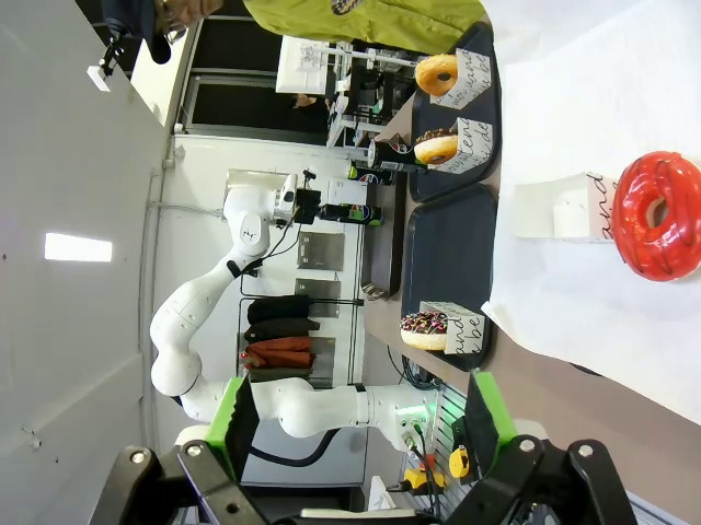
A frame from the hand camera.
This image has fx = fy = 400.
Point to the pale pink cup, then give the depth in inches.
There isn't a pale pink cup in this view.
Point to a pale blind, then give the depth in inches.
This photo doesn't show any pale blind.
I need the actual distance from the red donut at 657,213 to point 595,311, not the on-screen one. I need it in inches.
Just about 4.2 inches.
